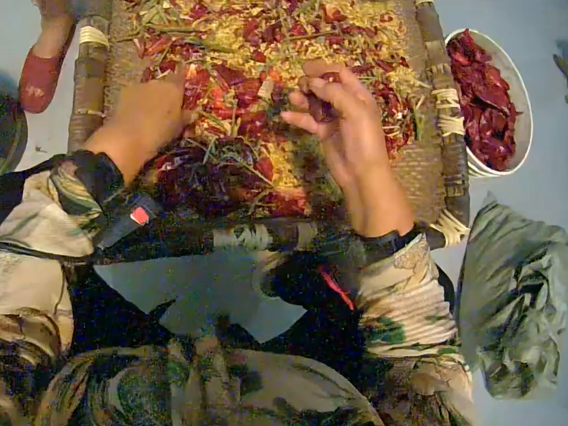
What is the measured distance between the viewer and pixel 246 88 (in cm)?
47.0

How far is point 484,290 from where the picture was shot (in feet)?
2.732

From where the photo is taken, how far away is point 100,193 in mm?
275

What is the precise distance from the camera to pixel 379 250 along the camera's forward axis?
0.335 m

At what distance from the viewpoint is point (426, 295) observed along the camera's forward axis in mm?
332

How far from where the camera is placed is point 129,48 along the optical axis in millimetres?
415

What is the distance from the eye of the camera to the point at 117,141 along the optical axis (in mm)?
295

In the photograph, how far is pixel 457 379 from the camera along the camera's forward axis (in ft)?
0.934

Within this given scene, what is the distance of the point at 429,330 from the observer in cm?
32.9
